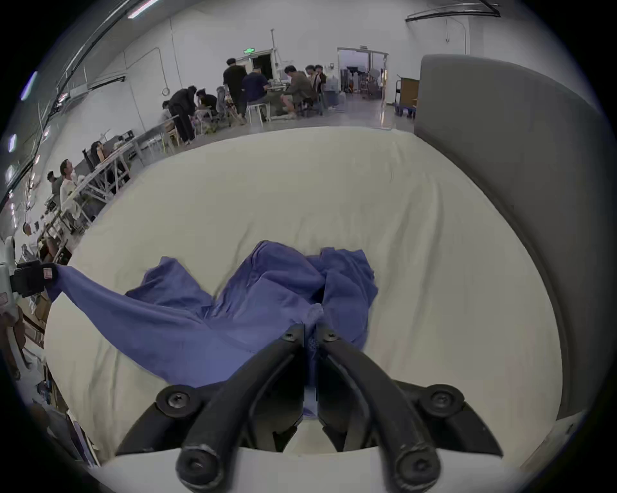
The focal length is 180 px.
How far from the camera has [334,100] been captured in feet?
13.29

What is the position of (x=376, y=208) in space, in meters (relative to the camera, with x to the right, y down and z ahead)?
(0.150, -0.084, 0.380)

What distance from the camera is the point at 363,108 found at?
4.09 meters

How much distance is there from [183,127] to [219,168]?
12.293ft

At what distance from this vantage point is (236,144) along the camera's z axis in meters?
0.81

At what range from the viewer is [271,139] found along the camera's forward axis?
0.78 meters

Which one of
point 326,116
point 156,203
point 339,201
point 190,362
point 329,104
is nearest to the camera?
point 190,362

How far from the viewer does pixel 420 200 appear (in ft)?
1.29

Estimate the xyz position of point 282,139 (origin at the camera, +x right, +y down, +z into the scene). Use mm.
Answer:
(-122, -508, 762)

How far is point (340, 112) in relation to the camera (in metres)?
3.63

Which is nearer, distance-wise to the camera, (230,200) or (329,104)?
(230,200)

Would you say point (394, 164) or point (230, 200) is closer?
point (230, 200)

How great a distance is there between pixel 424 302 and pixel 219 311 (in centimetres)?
31.8

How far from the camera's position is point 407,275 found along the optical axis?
0.27 meters

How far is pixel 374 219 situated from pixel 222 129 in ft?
15.45

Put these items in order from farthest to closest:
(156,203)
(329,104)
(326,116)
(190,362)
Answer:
1. (329,104)
2. (326,116)
3. (156,203)
4. (190,362)

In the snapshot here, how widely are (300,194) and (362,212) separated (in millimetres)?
156

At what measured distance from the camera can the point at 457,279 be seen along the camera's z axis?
0.25 m

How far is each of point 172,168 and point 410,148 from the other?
3.860 ft

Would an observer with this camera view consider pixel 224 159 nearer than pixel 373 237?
No

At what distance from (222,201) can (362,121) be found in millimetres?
3674

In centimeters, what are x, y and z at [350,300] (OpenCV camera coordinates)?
(5.7, 7.4, 23.9)

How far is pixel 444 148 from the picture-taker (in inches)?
23.52
